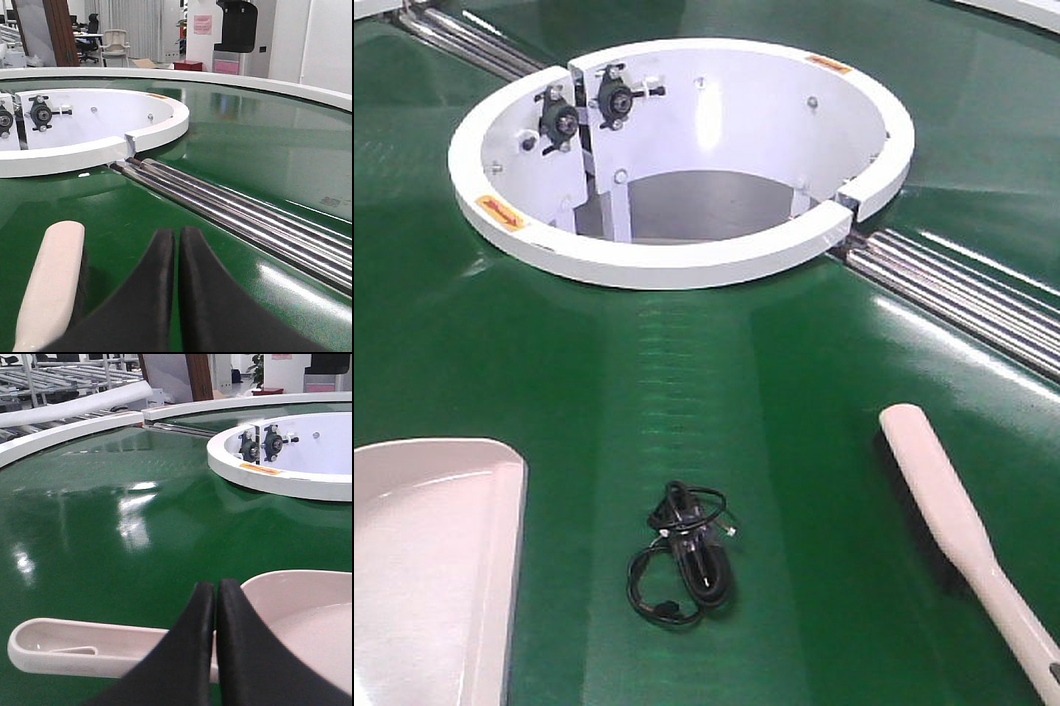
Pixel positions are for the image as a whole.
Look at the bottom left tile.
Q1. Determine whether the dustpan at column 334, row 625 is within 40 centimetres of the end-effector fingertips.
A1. yes

